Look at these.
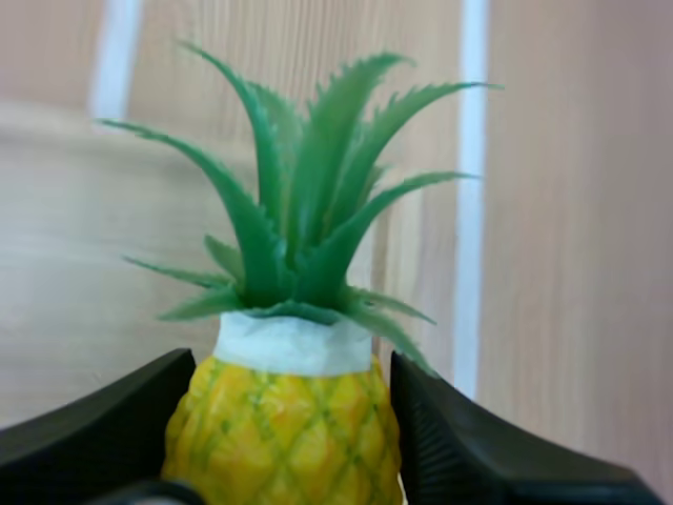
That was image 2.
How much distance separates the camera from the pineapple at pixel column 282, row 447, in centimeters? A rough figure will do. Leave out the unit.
8
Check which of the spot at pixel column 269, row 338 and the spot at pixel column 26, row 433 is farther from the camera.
spot at pixel column 269, row 338
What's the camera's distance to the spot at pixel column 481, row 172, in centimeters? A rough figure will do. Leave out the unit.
22
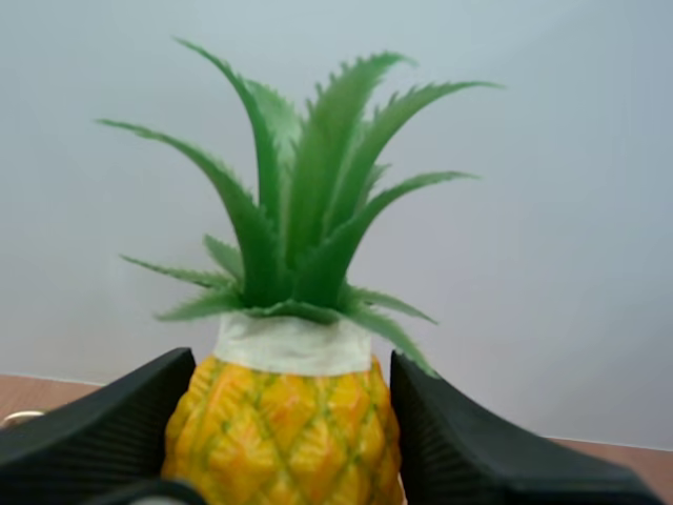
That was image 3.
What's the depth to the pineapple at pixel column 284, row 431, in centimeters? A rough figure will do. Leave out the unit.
8
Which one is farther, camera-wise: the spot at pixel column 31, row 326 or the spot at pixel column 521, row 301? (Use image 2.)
spot at pixel column 521, row 301
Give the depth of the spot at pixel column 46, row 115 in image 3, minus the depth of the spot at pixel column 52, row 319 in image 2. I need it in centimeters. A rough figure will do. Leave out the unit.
12
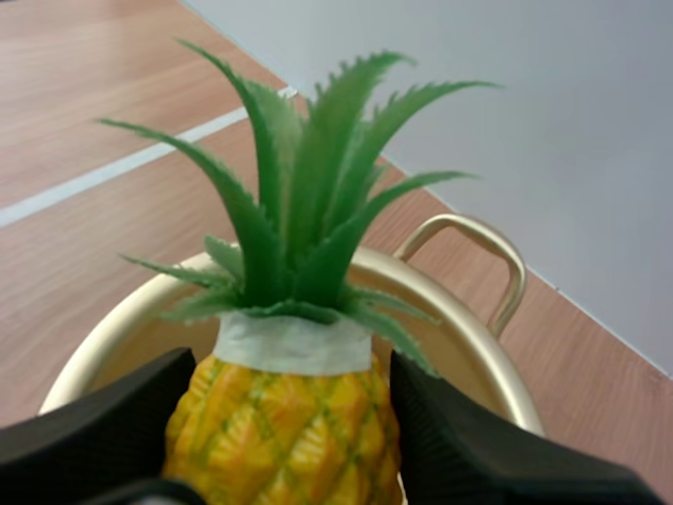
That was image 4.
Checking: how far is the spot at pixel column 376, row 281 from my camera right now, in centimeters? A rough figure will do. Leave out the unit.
17
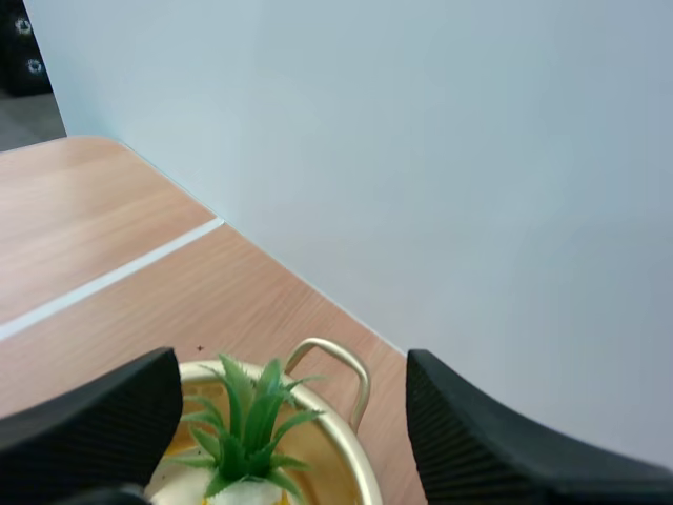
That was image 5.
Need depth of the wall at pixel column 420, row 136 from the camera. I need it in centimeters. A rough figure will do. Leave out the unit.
25
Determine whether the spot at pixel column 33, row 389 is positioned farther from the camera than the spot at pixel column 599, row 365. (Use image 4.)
no
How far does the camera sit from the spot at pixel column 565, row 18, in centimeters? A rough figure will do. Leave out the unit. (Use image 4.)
19
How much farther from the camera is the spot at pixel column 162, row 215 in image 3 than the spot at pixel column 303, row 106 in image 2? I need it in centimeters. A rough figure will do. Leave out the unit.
12
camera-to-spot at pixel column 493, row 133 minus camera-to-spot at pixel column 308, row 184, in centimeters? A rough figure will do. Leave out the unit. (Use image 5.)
-11
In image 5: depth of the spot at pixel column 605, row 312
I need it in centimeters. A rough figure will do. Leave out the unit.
23
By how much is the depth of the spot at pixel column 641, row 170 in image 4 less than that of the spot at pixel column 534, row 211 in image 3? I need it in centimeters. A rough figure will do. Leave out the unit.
9
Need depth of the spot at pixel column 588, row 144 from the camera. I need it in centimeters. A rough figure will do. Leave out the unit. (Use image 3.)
27
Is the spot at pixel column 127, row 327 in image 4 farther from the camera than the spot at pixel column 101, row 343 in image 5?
no
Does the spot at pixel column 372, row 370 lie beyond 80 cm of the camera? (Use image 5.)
no
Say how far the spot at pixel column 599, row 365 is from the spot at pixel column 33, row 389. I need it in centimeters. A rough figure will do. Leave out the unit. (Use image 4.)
31
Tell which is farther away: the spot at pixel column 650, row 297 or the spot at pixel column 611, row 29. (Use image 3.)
spot at pixel column 650, row 297
